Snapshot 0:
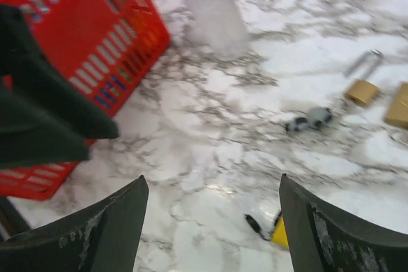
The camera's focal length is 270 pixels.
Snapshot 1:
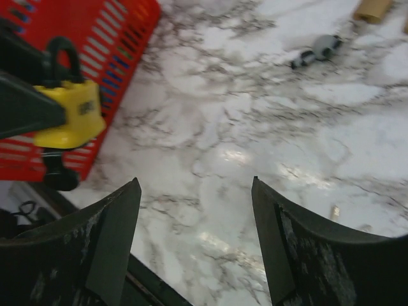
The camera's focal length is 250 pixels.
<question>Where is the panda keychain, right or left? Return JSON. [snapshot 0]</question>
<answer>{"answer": "right"}</answer>
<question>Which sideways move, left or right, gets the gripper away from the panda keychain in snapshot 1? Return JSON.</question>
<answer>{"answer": "left"}</answer>
